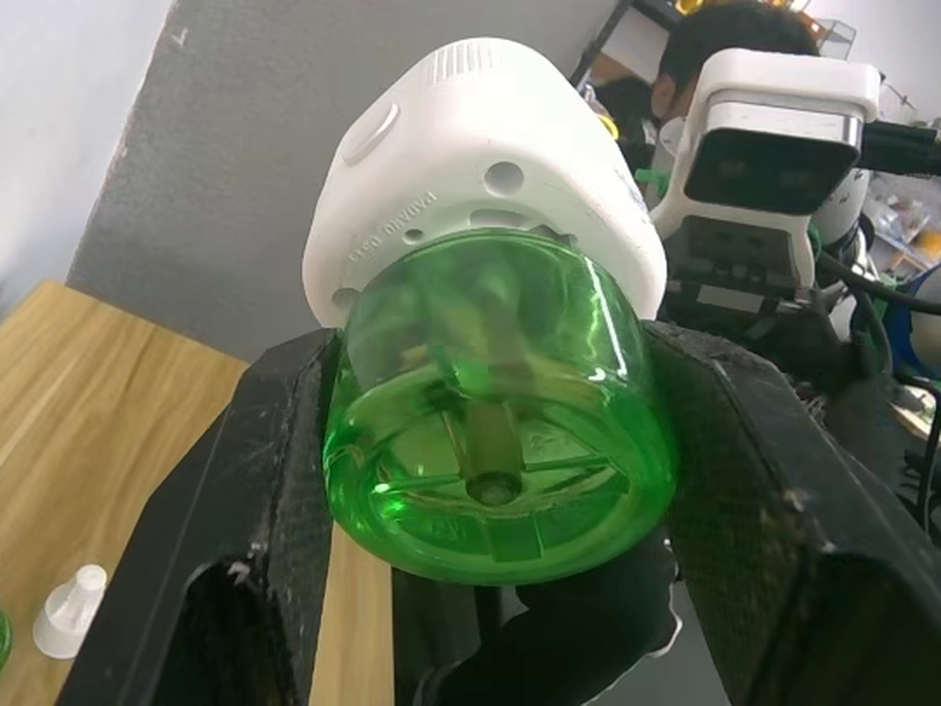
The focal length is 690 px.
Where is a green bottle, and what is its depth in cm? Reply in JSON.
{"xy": [499, 446], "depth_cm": 7.8}
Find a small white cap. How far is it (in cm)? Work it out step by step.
Position in the image: (72, 606)
Edges: (48, 654), (90, 564)
Apparent size = √((90 - 48)² + (654 - 564)²) = 99 px
Actual size ≈ 4.2 cm
Depth = focal length · actual size / apparent size = 690 · 4.2 / 99 = 29.3 cm
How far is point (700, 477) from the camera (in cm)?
7.6
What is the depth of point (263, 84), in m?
0.638
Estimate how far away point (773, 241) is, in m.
0.209
